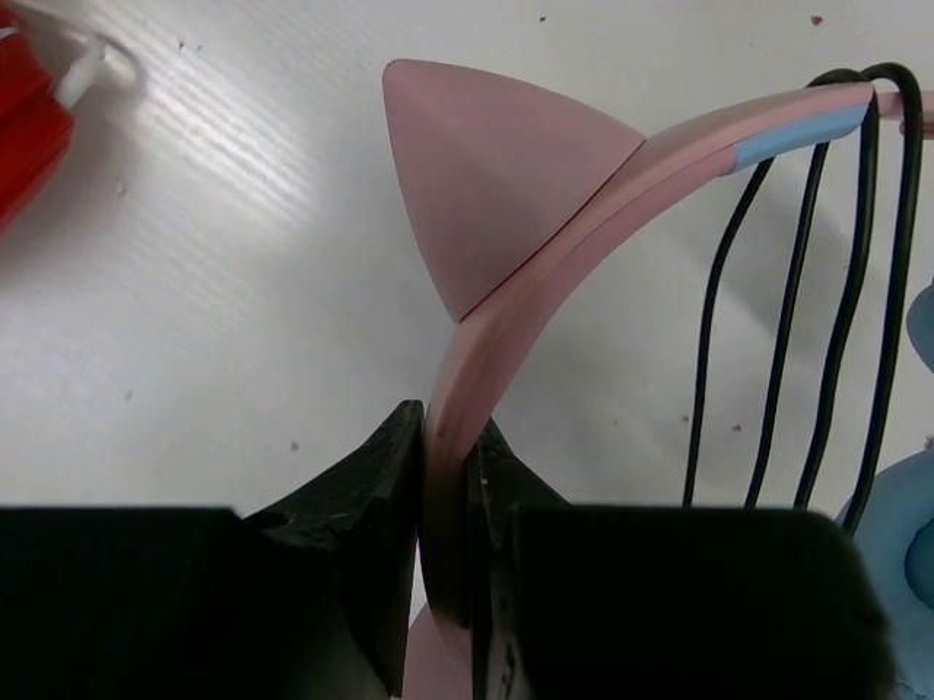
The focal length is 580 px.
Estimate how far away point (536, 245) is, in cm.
10.1
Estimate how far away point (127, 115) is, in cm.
20.8
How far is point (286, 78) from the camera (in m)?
0.215
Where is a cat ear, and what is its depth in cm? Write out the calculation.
Pixel: (501, 156)
Opposite edges: (388, 67), (555, 234)
Span in the image = sqrt((555 - 388)^2 + (234 - 67)^2) = 236 px
Actual span ≈ 4.5 cm
Distance = focal length * actual span / span in the image = 580 * 4.5 / 236 = 11.1 cm
